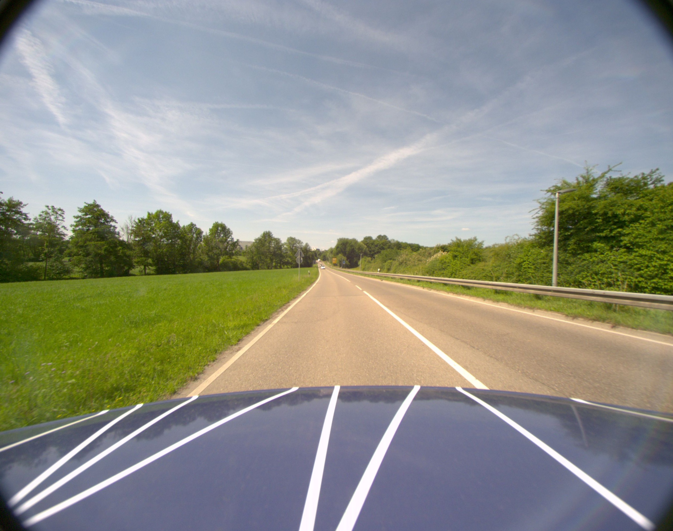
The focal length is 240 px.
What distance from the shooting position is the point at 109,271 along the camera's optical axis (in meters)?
49.7

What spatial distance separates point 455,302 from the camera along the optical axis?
10.0m

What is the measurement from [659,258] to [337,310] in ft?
36.9

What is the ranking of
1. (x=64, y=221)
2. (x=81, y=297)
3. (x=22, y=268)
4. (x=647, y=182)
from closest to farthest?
(x=647, y=182), (x=81, y=297), (x=22, y=268), (x=64, y=221)

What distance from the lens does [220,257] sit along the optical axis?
250 ft

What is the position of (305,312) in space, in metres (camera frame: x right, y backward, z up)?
(-1.18, -8.67, -1.62)

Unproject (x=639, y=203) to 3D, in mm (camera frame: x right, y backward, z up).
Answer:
(11949, -9354, 2575)

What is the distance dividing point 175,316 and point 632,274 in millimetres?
16211

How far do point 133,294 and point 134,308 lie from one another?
5.82m

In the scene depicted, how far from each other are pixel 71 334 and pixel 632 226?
18378 millimetres

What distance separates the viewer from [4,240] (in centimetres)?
3650

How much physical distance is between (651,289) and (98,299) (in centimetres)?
2264

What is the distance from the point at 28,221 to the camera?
124 feet

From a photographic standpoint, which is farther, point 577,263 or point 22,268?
point 22,268

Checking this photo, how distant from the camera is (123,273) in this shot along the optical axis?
170ft

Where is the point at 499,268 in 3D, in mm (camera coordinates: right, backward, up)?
(11054, -16184, -43)

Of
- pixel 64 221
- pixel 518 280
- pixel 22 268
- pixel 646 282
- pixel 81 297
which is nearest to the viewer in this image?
pixel 646 282

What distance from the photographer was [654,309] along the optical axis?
5.12m

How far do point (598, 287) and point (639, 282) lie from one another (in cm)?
144

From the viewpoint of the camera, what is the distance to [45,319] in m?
7.13

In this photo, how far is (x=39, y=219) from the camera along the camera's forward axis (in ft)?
134

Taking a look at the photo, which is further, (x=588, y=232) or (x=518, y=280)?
(x=518, y=280)

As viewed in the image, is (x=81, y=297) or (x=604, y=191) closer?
(x=604, y=191)
